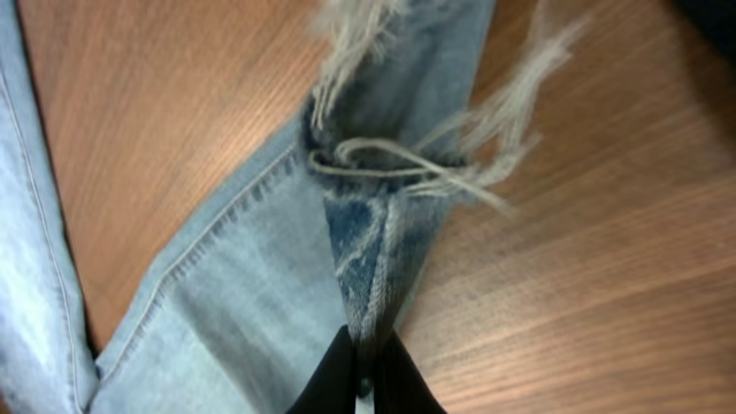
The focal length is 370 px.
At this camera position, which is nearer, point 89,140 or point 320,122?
point 320,122

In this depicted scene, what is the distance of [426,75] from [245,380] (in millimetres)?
254

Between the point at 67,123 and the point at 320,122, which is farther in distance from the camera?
the point at 67,123

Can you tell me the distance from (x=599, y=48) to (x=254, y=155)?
0.505 ft

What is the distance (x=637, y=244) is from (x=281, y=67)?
0.160 metres

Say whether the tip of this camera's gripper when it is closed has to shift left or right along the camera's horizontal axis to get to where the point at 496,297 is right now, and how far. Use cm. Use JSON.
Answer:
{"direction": "right", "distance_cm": 6.0}

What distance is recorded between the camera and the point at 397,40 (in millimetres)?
140

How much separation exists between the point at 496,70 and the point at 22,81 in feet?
1.000

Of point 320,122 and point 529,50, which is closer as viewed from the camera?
point 529,50

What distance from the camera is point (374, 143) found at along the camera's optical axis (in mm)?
159

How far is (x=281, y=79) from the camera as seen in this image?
169mm

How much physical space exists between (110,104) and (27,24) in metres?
0.072

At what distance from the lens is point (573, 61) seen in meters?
0.121

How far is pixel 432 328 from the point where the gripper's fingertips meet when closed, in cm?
10.6

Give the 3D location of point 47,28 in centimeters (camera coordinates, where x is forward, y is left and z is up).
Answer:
(22.0, 18.9, 10.6)

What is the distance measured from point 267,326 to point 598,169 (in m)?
0.207

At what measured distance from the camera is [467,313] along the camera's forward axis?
0.584ft

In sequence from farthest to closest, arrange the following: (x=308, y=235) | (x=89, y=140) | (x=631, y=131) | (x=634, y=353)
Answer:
(x=89, y=140), (x=308, y=235), (x=634, y=353), (x=631, y=131)

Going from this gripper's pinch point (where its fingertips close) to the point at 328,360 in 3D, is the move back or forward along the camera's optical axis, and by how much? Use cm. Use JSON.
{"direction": "back", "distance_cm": 2.3}

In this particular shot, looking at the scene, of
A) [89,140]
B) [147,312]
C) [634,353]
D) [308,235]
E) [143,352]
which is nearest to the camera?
[634,353]

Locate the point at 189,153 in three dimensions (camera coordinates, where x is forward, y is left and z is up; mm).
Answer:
(213, 101, 30)

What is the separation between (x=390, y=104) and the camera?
5.97 inches

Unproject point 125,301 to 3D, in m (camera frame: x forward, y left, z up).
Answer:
(0.322, 0.207, -0.084)

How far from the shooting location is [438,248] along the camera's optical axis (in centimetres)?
17.1

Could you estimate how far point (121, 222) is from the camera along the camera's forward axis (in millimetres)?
273

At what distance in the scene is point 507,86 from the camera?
5.21 inches

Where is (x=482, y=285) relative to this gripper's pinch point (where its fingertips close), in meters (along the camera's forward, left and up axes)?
(0.074, -0.054, -0.002)
